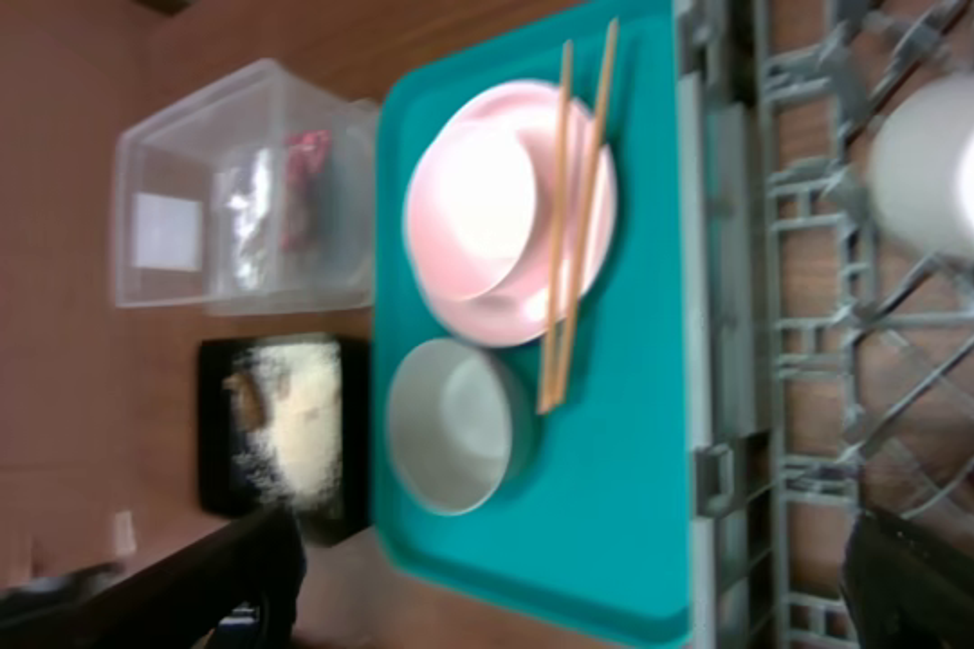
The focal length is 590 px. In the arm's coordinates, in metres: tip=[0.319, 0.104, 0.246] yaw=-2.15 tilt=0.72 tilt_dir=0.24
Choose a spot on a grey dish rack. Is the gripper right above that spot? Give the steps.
Grey dish rack: at (763, 199)
Spot straight below the gripper: (829, 406)
Offset right in the picture ≈ -0.029 m
Offset up in the picture ≈ 0.108 m
Picture right, in the arm's axes = (cos(yaw), sin(yaw)) = (cos(-2.15), sin(-2.15)) = (-0.547, -0.837)
Picture up, in the arm's axes = (-sin(yaw), cos(yaw)) = (0.837, -0.547)
Move = offset right × picture right + offset up × picture up = -0.029 × (-0.547, -0.837) + 0.108 × (0.837, -0.547) = (0.106, -0.035) m
New position = tip + move = (0.319, 0.104) + (0.106, -0.035) = (0.425, 0.069) m
Length of the move = √(0.106² + (-0.035)²) = 0.112 m
Lined up (within 0.02 m)? 0.112 ≥ 0.02, so no
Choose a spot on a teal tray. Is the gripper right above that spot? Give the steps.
Teal tray: at (567, 552)
Spot straight below the gripper: (829, 406)
Offset right in the picture ≈ -0.169 m
Offset up in the picture ≈ -0.111 m
Picture right, in the arm's axes = (cos(yaw), sin(yaw)) = (cos(-2.15), sin(-2.15)) = (-0.547, -0.837)
Picture up, in the arm's axes = (-sin(yaw), cos(yaw)) = (0.837, -0.547)
Move = offset right × picture right + offset up × picture up = -0.169 × (-0.547, -0.837) + (-0.111) × (0.837, -0.547) = (0.000, 0.202) m
New position = tip + move = (0.319, 0.104) + (0.000, 0.202) = (0.319, 0.306) m
Length of the move = √(0.000² + 0.202²) = 0.202 m
Lined up (within 0.02 m)? 0.202 ≥ 0.02, so no
